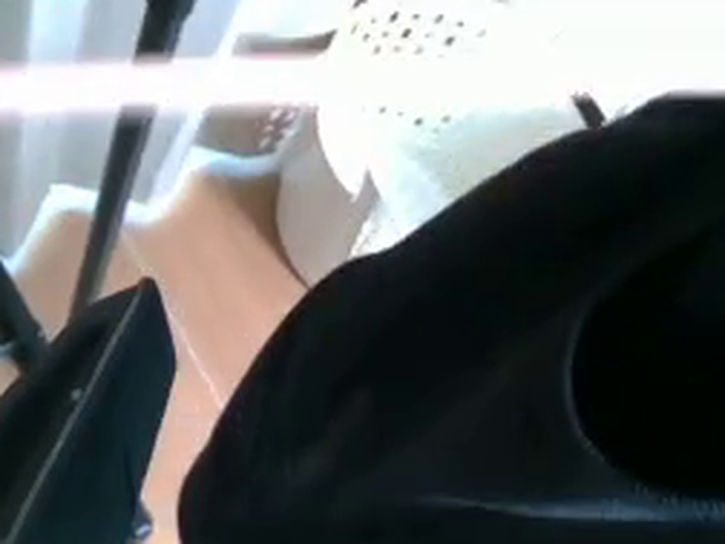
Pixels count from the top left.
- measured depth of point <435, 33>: 130cm
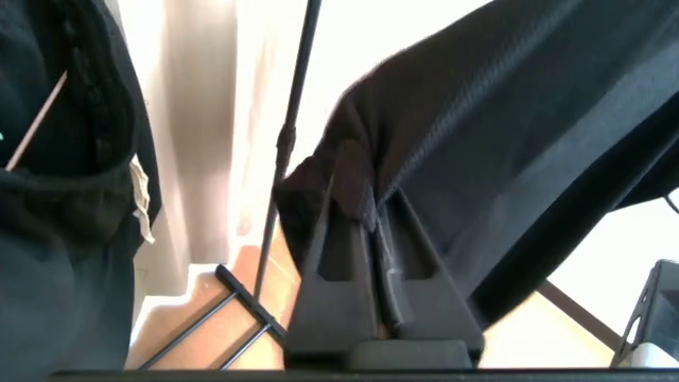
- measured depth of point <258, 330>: 117cm
